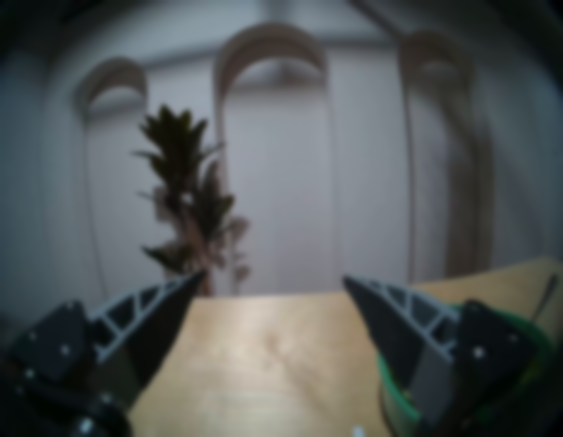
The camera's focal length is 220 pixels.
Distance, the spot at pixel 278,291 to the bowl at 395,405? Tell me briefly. 1.60 m
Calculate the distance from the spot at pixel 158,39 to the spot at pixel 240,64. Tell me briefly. The distance is about 0.65 m.
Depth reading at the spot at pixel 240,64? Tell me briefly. About 1.51 m.
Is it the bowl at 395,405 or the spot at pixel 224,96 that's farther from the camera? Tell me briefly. The spot at pixel 224,96 is the more distant one.
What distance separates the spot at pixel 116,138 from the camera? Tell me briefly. 1.59 m, roughly.
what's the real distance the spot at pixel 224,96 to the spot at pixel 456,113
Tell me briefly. ~1.89 m
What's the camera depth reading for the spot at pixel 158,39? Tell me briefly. 1.32 m, roughly.
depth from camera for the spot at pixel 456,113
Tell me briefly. The camera is 1.50 m from the spot at pixel 456,113.
